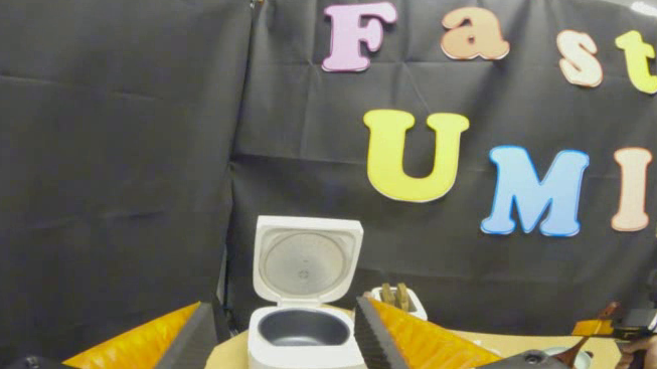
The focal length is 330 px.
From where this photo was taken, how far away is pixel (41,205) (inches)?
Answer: 23.7 inches or so.
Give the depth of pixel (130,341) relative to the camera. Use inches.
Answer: It's roughly 3.7 inches from the lens.
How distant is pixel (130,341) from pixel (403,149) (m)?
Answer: Roughly 1.089 metres in a straight line.
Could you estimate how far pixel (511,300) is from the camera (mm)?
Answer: It's about 965 millimetres away.
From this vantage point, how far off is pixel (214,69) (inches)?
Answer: Looks like 45.9 inches.
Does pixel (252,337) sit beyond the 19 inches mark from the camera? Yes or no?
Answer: Yes
